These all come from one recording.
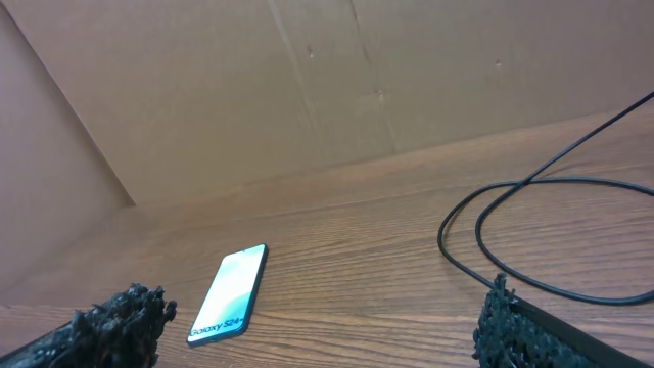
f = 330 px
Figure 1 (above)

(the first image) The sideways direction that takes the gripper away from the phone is right.
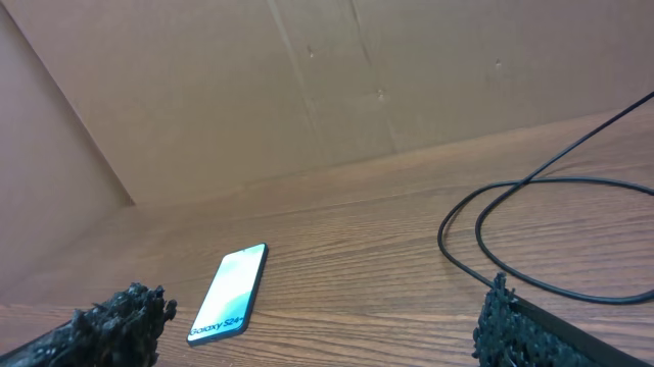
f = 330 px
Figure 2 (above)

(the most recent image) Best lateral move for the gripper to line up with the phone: left.
